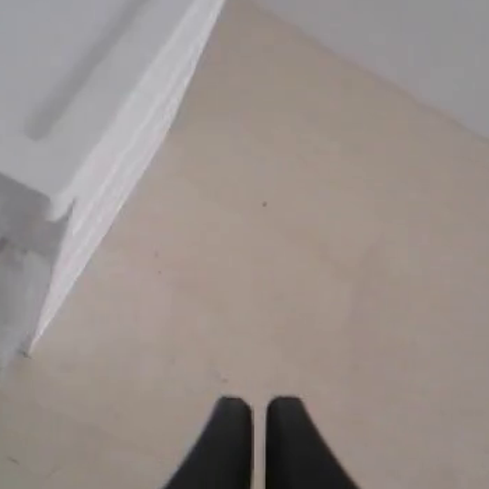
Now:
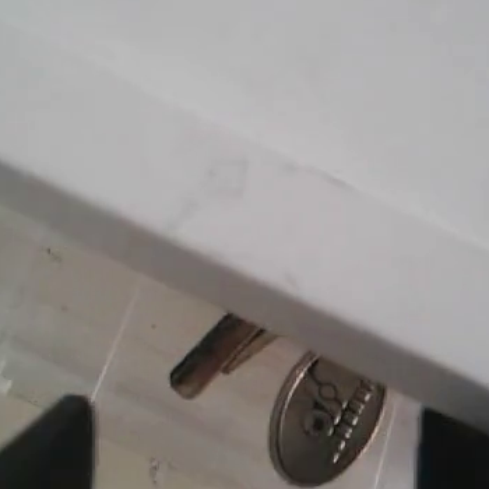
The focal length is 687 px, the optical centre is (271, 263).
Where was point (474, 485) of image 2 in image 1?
on the gripper
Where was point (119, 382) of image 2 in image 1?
out of view
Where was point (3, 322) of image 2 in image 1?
out of view
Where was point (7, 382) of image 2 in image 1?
out of view
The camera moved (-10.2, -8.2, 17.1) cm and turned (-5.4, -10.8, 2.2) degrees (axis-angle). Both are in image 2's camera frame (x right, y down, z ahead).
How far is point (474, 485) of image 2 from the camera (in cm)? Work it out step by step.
Match in image 1: it moves with the camera, so can't triangulate
Depth by eye ≈ 9.5 cm
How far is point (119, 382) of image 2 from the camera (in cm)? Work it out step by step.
Match in image 1: out of view, so can't triangulate
Depth by eye ≈ 31.2 cm
